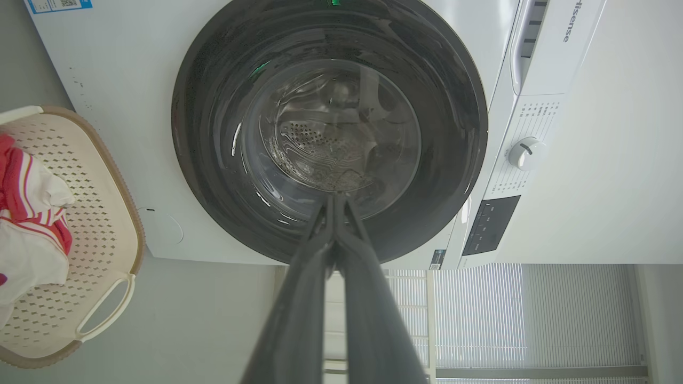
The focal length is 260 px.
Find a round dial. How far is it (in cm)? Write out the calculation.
Location: (525, 158)
Opposite edges: (517, 167), (537, 140)
Apparent size = √((537 - 517)² + (167 - 140)²) = 34 px
True size ≈ 5.5 cm
Depth = focal length · true size / apparent size = 260 · 5.5 / 34 = 42.1 cm
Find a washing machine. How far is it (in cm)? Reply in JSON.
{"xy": [264, 104], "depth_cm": 44.9}
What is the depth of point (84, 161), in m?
0.387
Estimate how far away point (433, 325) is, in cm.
193.5
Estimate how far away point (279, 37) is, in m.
0.346
